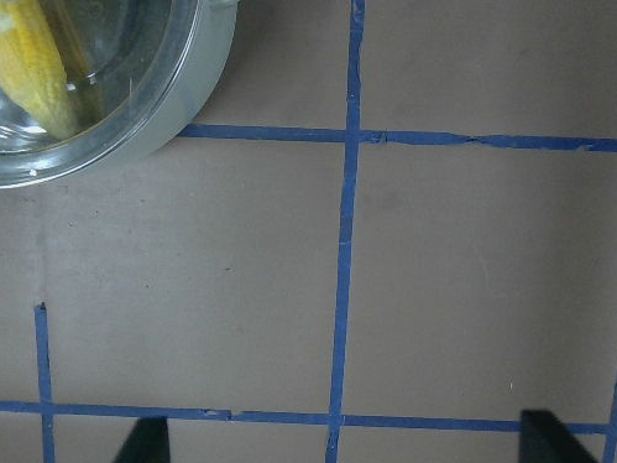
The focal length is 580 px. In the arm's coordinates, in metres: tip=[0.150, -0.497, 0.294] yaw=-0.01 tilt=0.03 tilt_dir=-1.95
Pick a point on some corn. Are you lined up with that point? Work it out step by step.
Corn: at (11, 31)
Where the gripper would land: (318, 239)
Error right in the picture: about -0.174 m
Error up in the picture: about 0.143 m
Picture right, in the arm's axes = (cos(yaw), sin(yaw)) = (cos(-0.01), sin(-0.01)) = (1.000, -0.010)
Picture up, in the arm's axes = (-sin(yaw), cos(yaw)) = (0.010, 1.000)
Move = error right * picture right + error up * picture up = -0.174 * (1.000, -0.010) + 0.143 * (0.010, 1.000) = (-0.173, 0.145) m
Target = tip + move = (0.150, -0.497) + (-0.173, 0.145) = (-0.023, -0.352) m
Length of the move = sqrt((-0.173)^2 + 0.145^2) = 0.226 m
Lined up (within 0.02 m)? 0.226 >= 0.02, so no
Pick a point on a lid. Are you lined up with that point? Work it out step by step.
Lid: at (46, 29)
Where the gripper would land: (318, 239)
Error right in the picture: about -0.161 m
Error up in the picture: about 0.147 m
Picture right, in the arm's axes = (cos(yaw), sin(yaw)) = (cos(-0.01), sin(-0.01)) = (1.000, -0.010)
Picture up, in the arm's axes = (-sin(yaw), cos(yaw)) = (0.010, 1.000)
Move = error right * picture right + error up * picture up = -0.161 * (1.000, -0.010) + 0.147 * (0.010, 1.000) = (-0.160, 0.149) m
Target = tip + move = (0.150, -0.497) + (-0.160, 0.149) = (-0.010, -0.348) m
Length of the move = sqrt((-0.160)^2 + 0.149^2) = 0.219 m
Lined up (within 0.02 m)? 0.219 >= 0.02, so no
